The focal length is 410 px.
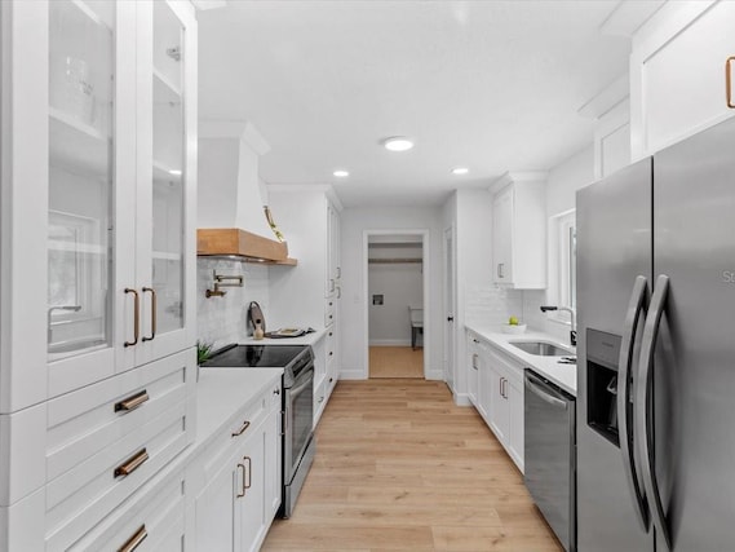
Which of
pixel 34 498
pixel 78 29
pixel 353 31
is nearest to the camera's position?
pixel 34 498

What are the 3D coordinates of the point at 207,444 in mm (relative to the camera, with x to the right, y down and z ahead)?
(-541, 569, 1382)

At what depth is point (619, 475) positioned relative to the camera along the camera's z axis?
123cm

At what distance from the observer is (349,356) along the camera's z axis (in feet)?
18.2

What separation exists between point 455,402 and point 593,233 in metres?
3.50

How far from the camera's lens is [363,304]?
5541mm

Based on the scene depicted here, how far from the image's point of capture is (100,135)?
2.94 ft

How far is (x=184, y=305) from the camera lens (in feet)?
4.08

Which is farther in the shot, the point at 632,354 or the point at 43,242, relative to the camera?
the point at 632,354

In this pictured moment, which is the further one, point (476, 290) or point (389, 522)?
point (476, 290)

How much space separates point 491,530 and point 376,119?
2.48 m

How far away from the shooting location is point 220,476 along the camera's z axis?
1.51m

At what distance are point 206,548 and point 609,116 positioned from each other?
2688mm

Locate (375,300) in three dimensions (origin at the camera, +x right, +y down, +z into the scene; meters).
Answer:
(0.18, 0.54, 8.89)

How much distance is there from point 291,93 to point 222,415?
1635 mm

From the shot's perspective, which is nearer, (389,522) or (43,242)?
(43,242)

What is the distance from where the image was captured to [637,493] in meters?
1.04

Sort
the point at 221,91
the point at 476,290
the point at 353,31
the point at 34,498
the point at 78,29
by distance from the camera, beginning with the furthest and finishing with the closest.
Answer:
the point at 476,290 → the point at 221,91 → the point at 353,31 → the point at 78,29 → the point at 34,498

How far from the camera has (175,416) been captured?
118 centimetres

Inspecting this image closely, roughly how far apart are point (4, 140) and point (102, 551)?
84 centimetres

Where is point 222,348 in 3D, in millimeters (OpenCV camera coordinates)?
(-1080, 542, 3053)

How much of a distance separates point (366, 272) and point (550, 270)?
8.24ft

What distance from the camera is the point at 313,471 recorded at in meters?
2.93
